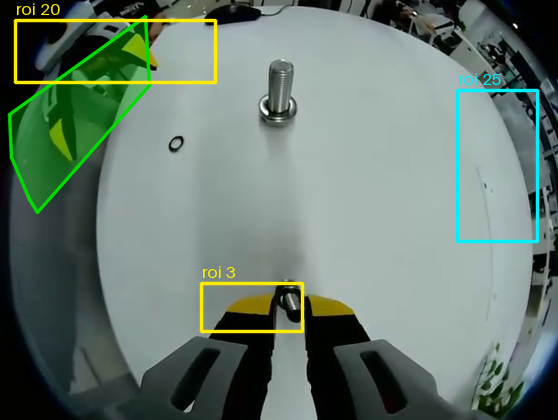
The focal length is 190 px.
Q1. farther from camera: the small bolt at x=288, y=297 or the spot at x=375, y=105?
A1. spot at x=375, y=105

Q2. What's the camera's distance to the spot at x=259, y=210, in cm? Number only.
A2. 15.7

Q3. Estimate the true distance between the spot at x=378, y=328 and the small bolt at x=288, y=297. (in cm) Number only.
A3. 10.5

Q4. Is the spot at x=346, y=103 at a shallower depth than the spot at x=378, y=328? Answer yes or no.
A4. No.

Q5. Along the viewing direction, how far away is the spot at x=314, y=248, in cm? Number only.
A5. 15.4

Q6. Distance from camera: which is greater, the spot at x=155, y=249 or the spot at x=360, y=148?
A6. spot at x=360, y=148

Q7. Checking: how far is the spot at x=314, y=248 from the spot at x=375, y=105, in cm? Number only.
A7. 18.7

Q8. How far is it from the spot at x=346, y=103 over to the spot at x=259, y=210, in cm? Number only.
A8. 15.6

